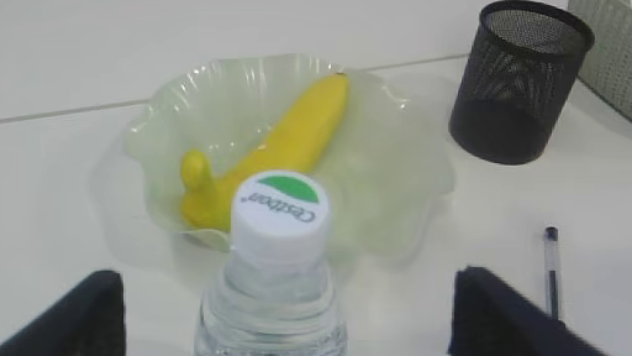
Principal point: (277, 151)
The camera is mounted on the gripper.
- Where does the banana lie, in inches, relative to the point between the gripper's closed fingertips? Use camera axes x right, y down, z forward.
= (0.4, -1.6, 12.1)
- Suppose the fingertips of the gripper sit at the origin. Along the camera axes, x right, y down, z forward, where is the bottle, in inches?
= (-0.2, 1.2, 3.3)
